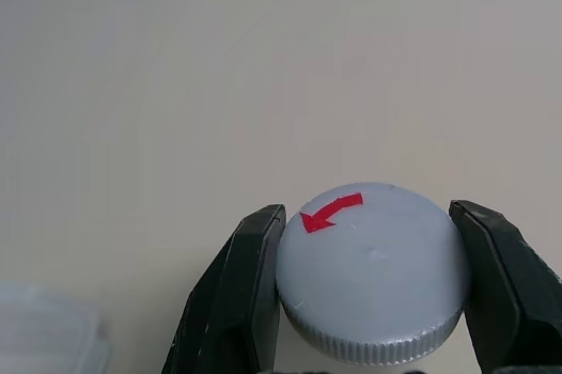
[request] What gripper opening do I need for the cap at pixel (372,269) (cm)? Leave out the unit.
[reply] 4.7
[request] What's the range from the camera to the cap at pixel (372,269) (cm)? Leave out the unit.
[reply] 10.0
